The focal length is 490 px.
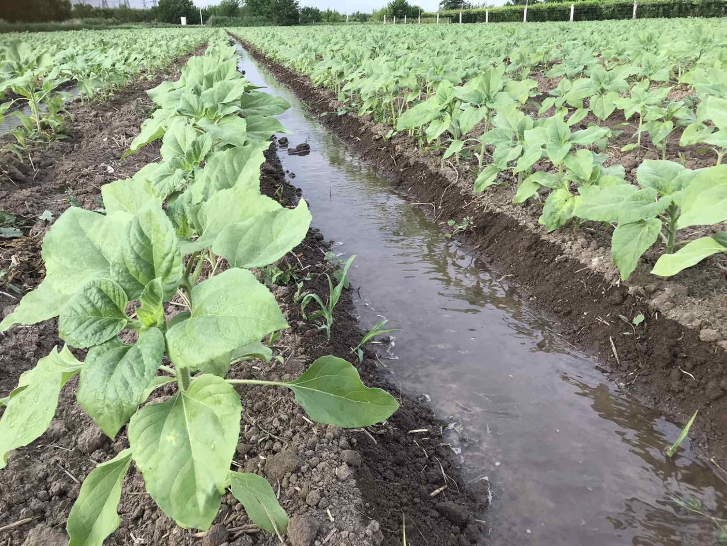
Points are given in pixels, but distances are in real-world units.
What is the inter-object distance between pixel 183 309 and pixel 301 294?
2.34 feet

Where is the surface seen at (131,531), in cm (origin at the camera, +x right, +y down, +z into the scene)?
(-77, 85, 163)

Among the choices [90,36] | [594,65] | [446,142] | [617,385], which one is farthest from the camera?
[90,36]

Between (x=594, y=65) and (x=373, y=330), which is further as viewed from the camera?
(x=594, y=65)

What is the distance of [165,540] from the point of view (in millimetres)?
1604

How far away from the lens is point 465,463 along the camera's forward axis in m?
2.34

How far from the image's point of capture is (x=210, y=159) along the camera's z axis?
1943mm

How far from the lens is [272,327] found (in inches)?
39.4

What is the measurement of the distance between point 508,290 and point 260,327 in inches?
118

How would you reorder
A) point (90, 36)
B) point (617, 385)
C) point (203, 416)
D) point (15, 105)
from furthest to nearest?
point (90, 36) > point (15, 105) > point (617, 385) > point (203, 416)

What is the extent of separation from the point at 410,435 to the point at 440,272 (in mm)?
1867

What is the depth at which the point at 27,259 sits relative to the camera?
3.20 meters

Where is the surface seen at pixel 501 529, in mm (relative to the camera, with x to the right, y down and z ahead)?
(567, 1050, 2027)

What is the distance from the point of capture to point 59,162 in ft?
17.4

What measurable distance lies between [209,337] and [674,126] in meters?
6.01

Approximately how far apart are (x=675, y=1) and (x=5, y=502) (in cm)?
3914

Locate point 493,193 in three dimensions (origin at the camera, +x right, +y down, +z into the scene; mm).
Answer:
(1229, -751, 4660)

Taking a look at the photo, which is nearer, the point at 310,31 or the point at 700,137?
the point at 700,137

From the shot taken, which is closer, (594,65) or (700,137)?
(700,137)

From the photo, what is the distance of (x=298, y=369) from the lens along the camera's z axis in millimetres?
2336

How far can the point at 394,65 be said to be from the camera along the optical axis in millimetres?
6605

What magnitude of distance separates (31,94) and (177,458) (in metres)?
6.54

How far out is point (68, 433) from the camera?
2.01 metres
